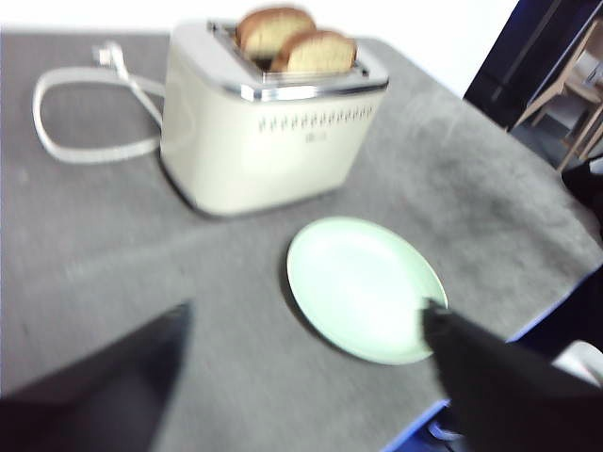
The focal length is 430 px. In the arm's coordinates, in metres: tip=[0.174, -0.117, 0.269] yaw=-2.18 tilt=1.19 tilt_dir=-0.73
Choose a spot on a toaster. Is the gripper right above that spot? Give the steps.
Toaster: pixel (256, 138)
Spot straight below the gripper: below the image
Gap right in the image ≈ -0.014 m
Gap up in the image ≈ 0.307 m
Image right, in the arm's axes = (cos(yaw), sin(yaw)) = (cos(-2.18), sin(-2.18)) = (-0.572, -0.820)
Image up, in the arm's axes = (-sin(yaw), cos(yaw)) = (0.820, -0.572)
Move = gap right × image right + gap up × image up = -0.014 × (-0.572, -0.820) + 0.307 × (0.820, -0.572) = (0.260, -0.164) m
Goal = tip + move = (0.174, -0.117) + (0.260, -0.164) = (0.434, -0.281) m
Length of the move = √(0.260² + (-0.164)²) = 0.307 m
Lined up (within 0.02 m)? 0.307 ≥ 0.02, so no
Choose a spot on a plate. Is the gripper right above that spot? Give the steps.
Plate: pixel (361, 282)
Spot straight below the gripper: below the image
Gap right in the image ≈ 0.148 m
Gap up in the image ≈ 0.254 m
Image right, in the arm's axes = (cos(yaw), sin(yaw)) = (cos(-2.18), sin(-2.18)) = (-0.572, -0.820)
Image up, in the arm's axes = (-sin(yaw), cos(yaw)) = (0.820, -0.572)
Move = gap right × image right + gap up × image up = 0.148 × (-0.572, -0.820) + 0.254 × (0.820, -0.572) = (0.124, -0.267) m
Goal = tip + move = (0.174, -0.117) + (0.124, -0.267) = (0.298, -0.384) m
Length of the move = √(0.124² + (-0.267)²) = 0.294 m
Lined up (within 0.02 m)? 0.294 ≥ 0.02, so no
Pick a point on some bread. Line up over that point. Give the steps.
Bread: pixel (315, 51)
Spot straight below the gripper: below the image
Gap right in the image ≈ 0.025 m
Gap up in the image ≈ 0.371 m
Image right, in the arm's axes = (cos(yaw), sin(yaw)) = (cos(-2.18), sin(-2.18)) = (-0.572, -0.820)
Image up, in the arm's axes = (-sin(yaw), cos(yaw)) = (0.820, -0.572)
Move = gap right × image right + gap up × image up = 0.025 × (-0.572, -0.820) + 0.371 × (0.820, -0.572) = (0.290, -0.233) m
Goal = tip + move = (0.174, -0.117) + (0.290, -0.233) = (0.464, -0.350) m
Length of the move = √(0.290² + (-0.233)²) = 0.372 m
Lined up already (within 0.02 m)? 0.372 ≥ 0.02, so no
